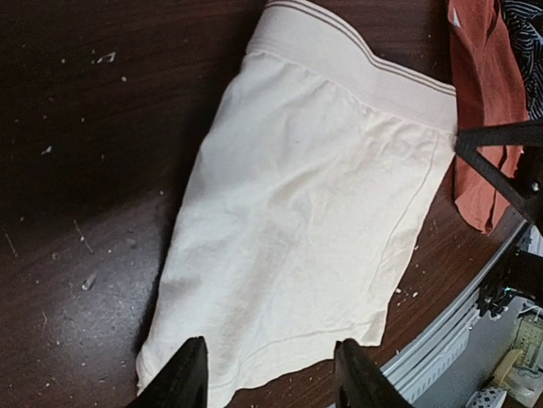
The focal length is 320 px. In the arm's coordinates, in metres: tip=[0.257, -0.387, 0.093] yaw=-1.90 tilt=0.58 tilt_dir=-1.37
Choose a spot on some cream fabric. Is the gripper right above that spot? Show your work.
Cream fabric: pixel (326, 155)
Going straight down, the gripper lands at: (204, 275)
Gap right in the picture ≈ 0.071 m
Gap up in the picture ≈ 0.058 m
Picture right, in the arm's axes = (cos(yaw), sin(yaw)) = (cos(-1.90), sin(-1.90)) = (-0.323, -0.946)
Picture up, in the arm's axes = (-sin(yaw), cos(yaw)) = (0.946, -0.323)
Move = gap right × picture right + gap up × picture up = 0.071 × (-0.323, -0.946) + 0.058 × (0.946, -0.323) = (0.032, -0.086) m
Target = tip + move = (0.257, -0.387) + (0.032, -0.086) = (0.289, -0.473) m
Distance to move = √(0.032² + (-0.086)²) = 0.092 m
Lined up (within 0.02 m)? 0.092 ≥ 0.02, so no
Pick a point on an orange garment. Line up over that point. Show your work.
Orange garment: pixel (487, 77)
Going straight down, the gripper lands at: (204, 275)
Gap right in the picture ≈ 0.309 m
Gap up in the picture ≈ 0.142 m
Picture right, in the arm's axes = (cos(yaw), sin(yaw)) = (cos(-1.90), sin(-1.90)) = (-0.323, -0.946)
Picture up, in the arm's axes = (-sin(yaw), cos(yaw)) = (0.946, -0.323)
Move = gap right × picture right + gap up × picture up = 0.309 × (-0.323, -0.946) + 0.142 × (0.946, -0.323) = (0.035, -0.338) m
Target = tip + move = (0.257, -0.387) + (0.035, -0.338) = (0.292, -0.725) m
Distance to move = √(0.035² + (-0.338)²) = 0.340 m
Lined up already (within 0.02 m)? 0.340 ≥ 0.02, so no
